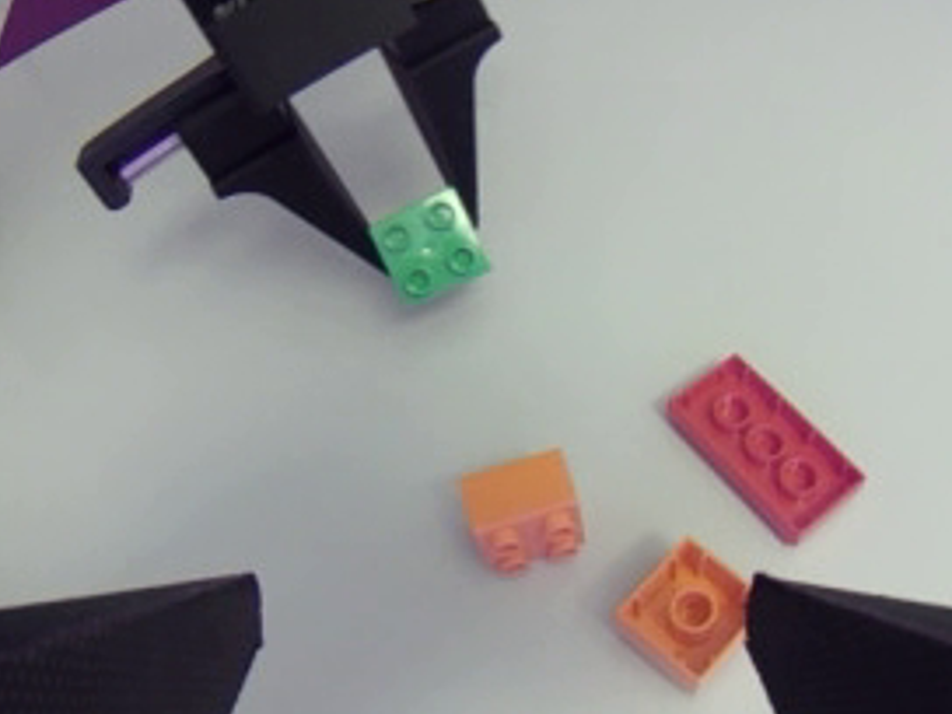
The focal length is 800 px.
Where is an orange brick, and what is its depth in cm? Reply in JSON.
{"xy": [519, 498], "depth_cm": 22.7}
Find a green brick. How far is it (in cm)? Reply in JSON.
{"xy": [425, 236], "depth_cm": 26.0}
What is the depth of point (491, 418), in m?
0.281
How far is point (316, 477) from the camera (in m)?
0.278
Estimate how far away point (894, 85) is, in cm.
35.6
